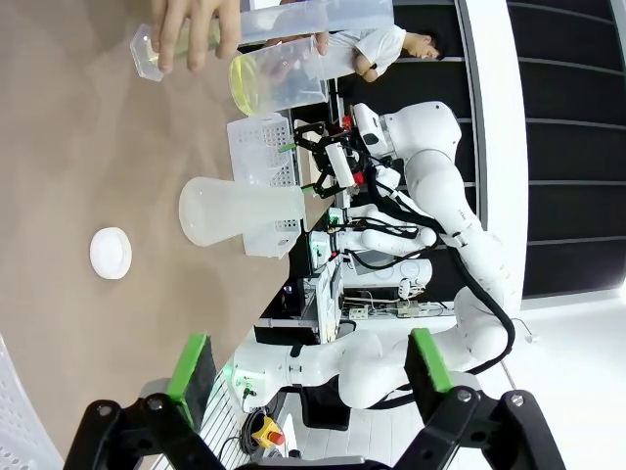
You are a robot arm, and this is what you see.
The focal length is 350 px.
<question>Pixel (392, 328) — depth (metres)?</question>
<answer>4.774 metres</answer>
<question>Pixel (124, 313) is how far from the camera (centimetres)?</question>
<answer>34.5 centimetres</answer>
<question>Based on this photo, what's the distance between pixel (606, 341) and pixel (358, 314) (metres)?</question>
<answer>3.666 metres</answer>
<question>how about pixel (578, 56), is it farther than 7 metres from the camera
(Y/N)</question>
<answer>N</answer>
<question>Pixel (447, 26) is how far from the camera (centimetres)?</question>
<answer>367.3 centimetres</answer>
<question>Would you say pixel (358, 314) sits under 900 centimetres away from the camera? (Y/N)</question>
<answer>Y</answer>
